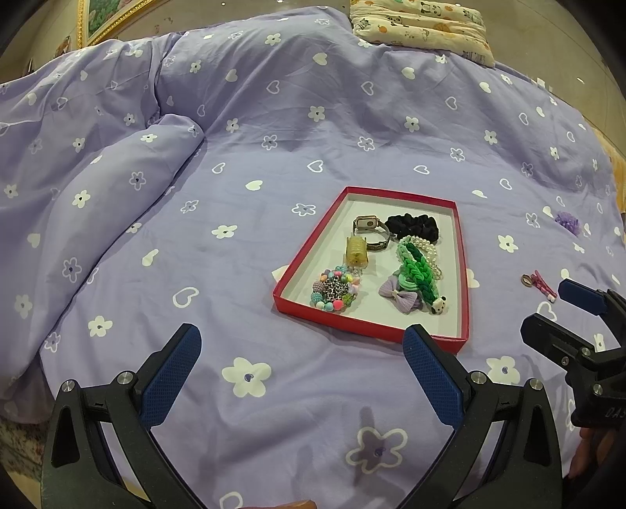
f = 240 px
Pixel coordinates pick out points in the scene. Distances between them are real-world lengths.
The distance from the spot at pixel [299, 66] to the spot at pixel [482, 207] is 53cm.
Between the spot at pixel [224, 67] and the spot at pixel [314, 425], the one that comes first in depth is the spot at pixel [314, 425].
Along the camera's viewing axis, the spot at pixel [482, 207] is 37cm out.
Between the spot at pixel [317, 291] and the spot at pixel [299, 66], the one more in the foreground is the spot at pixel [317, 291].
